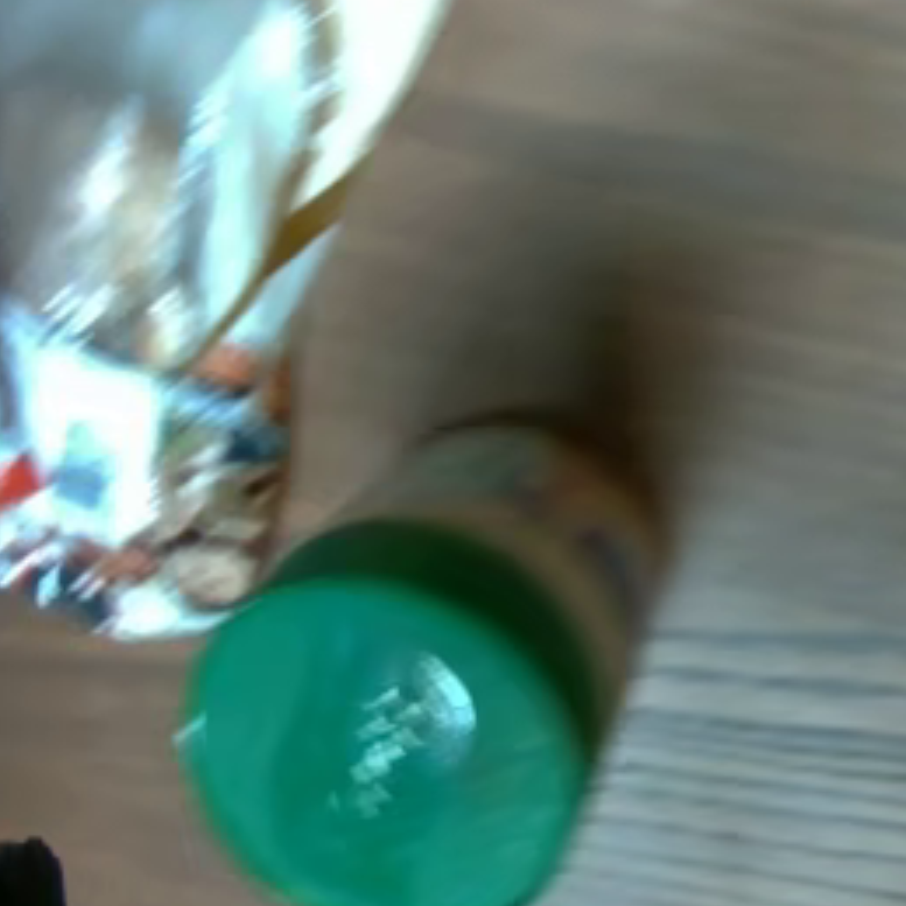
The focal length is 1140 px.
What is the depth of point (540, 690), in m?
0.167
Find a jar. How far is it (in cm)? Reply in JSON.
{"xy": [411, 673], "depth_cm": 16.7}
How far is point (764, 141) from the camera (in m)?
0.214
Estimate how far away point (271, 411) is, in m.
0.242
